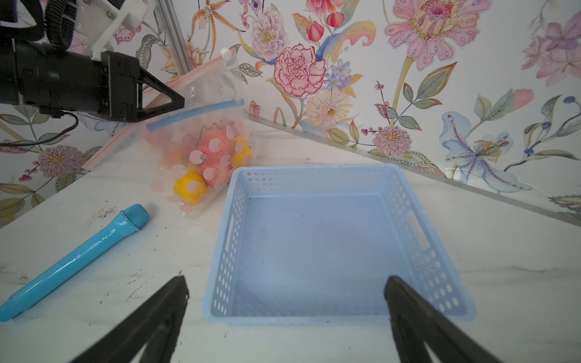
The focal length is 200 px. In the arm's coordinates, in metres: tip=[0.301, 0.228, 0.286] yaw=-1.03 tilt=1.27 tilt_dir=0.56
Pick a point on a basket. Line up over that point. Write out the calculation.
Basket: pixel (314, 180)
Going straight down, the gripper lands: below the picture
Offset right in the picture: about 0.055 m
Offset up in the picture: about 0.276 m
Picture right, in the arm's axes = (cos(yaw), sin(yaw)) = (cos(-1.03), sin(-1.03)) = (0.515, -0.857)
Picture up, in the arm's axes = (-sin(yaw), cos(yaw)) = (0.857, 0.515)
Move = offset right * picture right + offset up * picture up = 0.055 * (0.515, -0.857) + 0.276 * (0.857, 0.515) = (0.265, 0.095) m
New position = tip + move = (0.301, 0.228) + (0.265, 0.095) = (0.566, 0.323) m
Length of the move = sqrt(0.265^2 + 0.095^2) = 0.282 m
Lined up already (within 0.02 m)? 0.282 >= 0.02, so no
